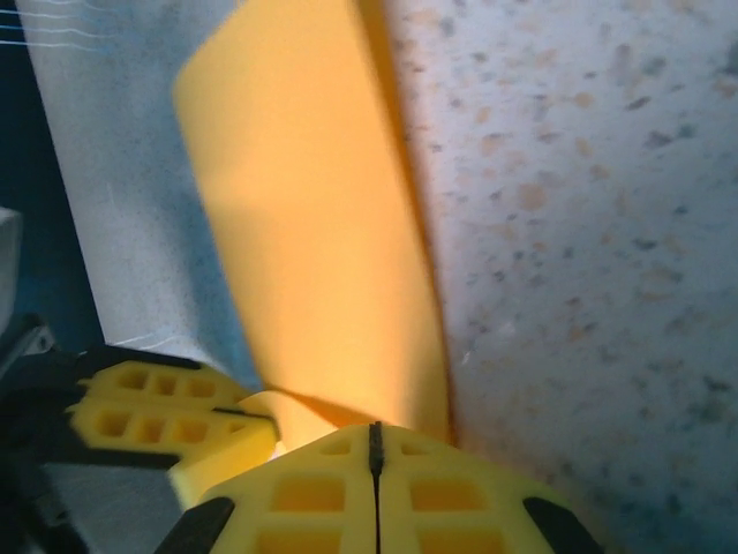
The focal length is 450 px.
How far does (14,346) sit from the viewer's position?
166 mm

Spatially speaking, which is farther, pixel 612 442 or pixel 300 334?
pixel 300 334

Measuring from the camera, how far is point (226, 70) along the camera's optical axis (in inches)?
4.58

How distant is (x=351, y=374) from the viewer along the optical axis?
10.9cm

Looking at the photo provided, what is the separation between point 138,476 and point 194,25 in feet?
0.461

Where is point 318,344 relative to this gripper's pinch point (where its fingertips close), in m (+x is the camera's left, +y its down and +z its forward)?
(0.015, -0.018, 0.024)

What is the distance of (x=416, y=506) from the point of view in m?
0.071

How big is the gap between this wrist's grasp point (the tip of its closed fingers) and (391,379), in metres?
0.015

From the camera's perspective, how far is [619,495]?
0.213 ft

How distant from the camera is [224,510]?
0.060 meters

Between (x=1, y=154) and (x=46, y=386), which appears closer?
(x=46, y=386)

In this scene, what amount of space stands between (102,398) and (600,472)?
0.146 meters

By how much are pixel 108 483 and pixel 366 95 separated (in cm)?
12.7

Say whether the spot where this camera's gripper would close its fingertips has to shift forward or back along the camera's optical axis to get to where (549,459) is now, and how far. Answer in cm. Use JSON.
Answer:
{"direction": "back", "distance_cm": 2.0}

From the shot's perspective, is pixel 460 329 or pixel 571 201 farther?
pixel 460 329

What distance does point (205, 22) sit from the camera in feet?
0.453

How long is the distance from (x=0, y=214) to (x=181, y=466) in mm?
89

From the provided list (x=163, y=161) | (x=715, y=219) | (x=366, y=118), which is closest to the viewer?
(x=715, y=219)

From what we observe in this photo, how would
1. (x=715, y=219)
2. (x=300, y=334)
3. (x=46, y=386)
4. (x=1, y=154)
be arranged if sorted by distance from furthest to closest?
(x=1, y=154)
(x=46, y=386)
(x=300, y=334)
(x=715, y=219)

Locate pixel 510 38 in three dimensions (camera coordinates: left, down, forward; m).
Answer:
(-0.019, -0.034, 0.062)

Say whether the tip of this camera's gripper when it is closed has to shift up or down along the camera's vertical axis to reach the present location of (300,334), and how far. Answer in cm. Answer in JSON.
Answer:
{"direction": "up", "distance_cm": 2.0}

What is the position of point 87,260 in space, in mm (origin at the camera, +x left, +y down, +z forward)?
(382, -29, 602)

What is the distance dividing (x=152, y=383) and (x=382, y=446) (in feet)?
0.370

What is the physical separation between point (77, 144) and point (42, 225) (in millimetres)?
254

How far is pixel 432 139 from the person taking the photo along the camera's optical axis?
0.077 metres

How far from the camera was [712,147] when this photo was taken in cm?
4.7

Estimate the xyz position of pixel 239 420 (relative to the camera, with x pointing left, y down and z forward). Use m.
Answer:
(0.045, 0.048, 0.155)
